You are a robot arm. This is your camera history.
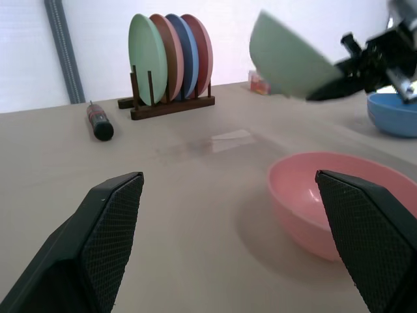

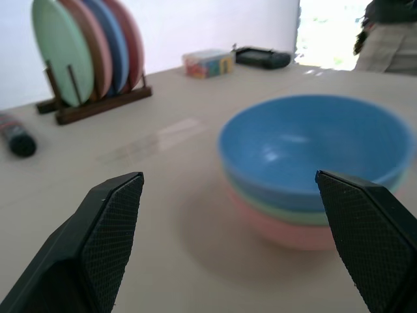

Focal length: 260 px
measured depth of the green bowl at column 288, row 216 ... 17.2 centimetres
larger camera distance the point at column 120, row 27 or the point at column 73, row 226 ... the point at column 120, row 27
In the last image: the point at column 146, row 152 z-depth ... 37.2 centimetres
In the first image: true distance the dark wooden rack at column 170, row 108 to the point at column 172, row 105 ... 0.7 centimetres
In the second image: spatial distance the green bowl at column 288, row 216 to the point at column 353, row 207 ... 9.8 centimetres
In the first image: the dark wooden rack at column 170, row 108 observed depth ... 59.6 centimetres
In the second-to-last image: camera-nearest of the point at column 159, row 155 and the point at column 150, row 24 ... the point at column 159, row 155
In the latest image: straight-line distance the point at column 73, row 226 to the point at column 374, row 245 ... 7.8 centimetres
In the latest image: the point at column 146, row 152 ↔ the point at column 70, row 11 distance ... 29.8 centimetres
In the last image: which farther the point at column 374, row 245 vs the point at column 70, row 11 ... the point at column 70, row 11
